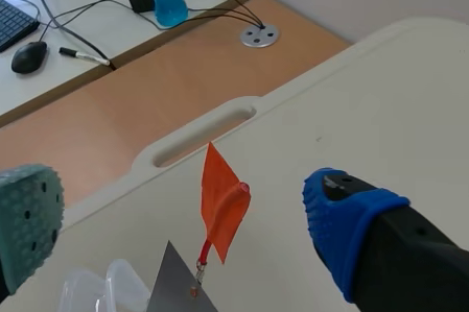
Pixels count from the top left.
> What's the spatial distance between the blue solution at <169, 3> and the mouse at <28, 57>?
Options: 309mm | 153mm
309mm
> how wide the mouse is?
Options: 113mm | 34mm | 62mm | 205mm
62mm
> Quick one: depth of the mouse?
Options: 1331mm | 3434mm | 2138mm | 829mm
829mm
